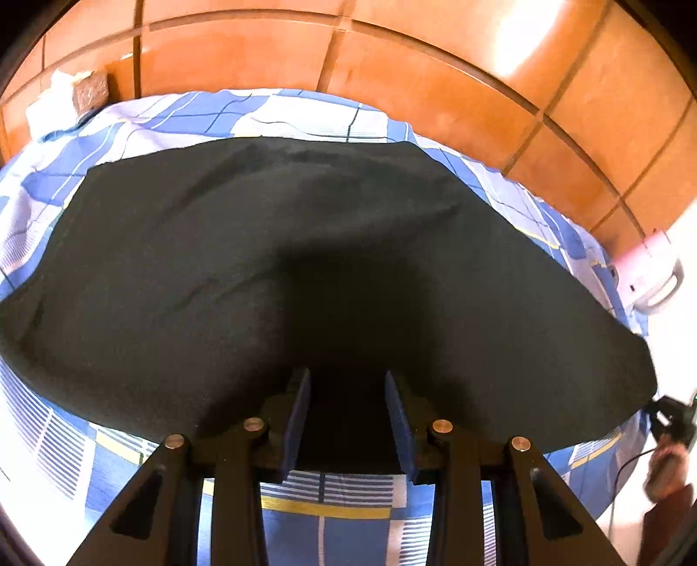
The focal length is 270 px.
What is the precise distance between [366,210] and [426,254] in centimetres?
5.2

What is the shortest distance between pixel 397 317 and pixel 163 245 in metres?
0.153

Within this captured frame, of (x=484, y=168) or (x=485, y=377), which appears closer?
(x=485, y=377)

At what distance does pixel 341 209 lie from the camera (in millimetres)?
180

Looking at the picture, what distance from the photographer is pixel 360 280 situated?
15.9 cm

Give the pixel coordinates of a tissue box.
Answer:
(74, 95)

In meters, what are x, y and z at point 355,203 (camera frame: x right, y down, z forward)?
(0.006, -0.071, 0.185)

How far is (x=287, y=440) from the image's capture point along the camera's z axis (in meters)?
0.073

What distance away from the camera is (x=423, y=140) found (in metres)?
0.358

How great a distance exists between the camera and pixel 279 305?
141mm

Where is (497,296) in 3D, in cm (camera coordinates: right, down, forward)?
(11.2, -0.4, 17.9)

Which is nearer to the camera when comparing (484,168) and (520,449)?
(520,449)

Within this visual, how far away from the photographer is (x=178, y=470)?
0.053 m

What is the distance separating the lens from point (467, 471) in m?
0.056

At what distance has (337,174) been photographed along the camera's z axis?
194 mm

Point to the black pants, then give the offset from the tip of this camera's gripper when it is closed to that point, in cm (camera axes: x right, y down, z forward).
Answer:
(261, 269), offset (-4.8, -5.3, 1.7)

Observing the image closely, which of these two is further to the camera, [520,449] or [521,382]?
[521,382]

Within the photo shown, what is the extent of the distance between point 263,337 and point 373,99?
0.442 metres

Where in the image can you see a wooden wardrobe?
(435,65)

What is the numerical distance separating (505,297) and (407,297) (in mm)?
87

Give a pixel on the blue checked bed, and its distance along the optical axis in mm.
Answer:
(334, 513), 101 mm
